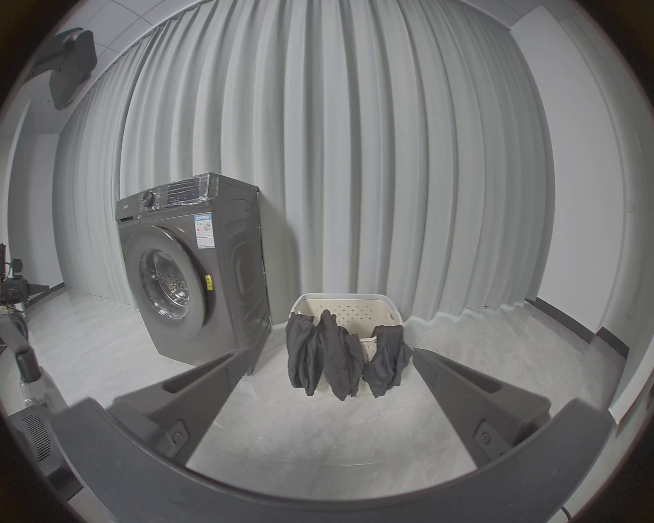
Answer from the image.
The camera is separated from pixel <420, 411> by 50.5 centimeters.
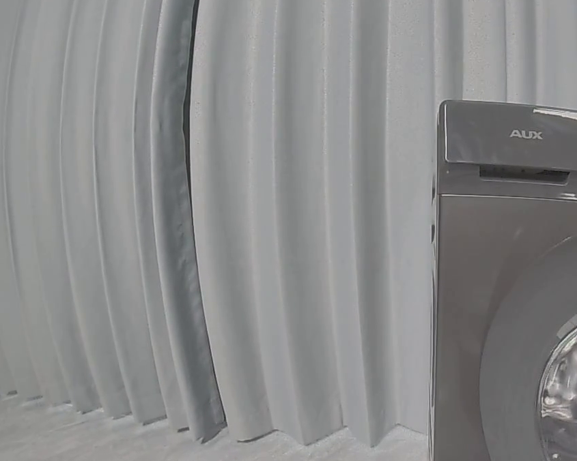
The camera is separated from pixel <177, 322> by 105.4 centimeters.
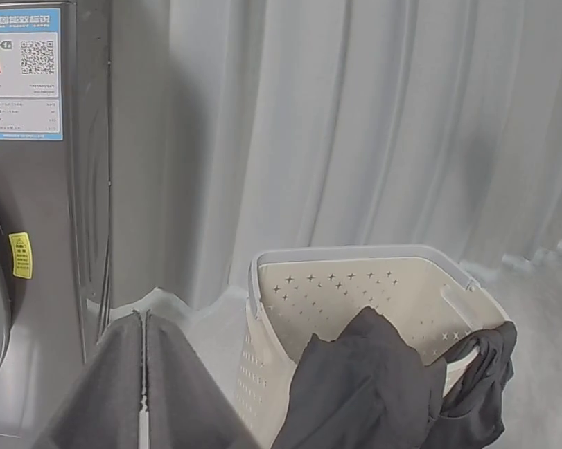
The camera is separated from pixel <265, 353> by 50.1 centimeters.
